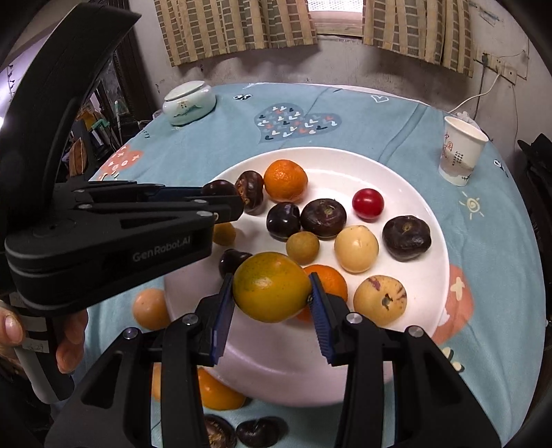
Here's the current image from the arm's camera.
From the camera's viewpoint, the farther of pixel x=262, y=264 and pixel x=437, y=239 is pixel x=437, y=239.
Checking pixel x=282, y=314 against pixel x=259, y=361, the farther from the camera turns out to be pixel x=259, y=361.
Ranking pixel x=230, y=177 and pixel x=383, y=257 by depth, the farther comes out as pixel x=230, y=177.
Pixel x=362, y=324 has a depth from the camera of 70 mm.
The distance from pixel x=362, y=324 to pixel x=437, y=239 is 140 mm.
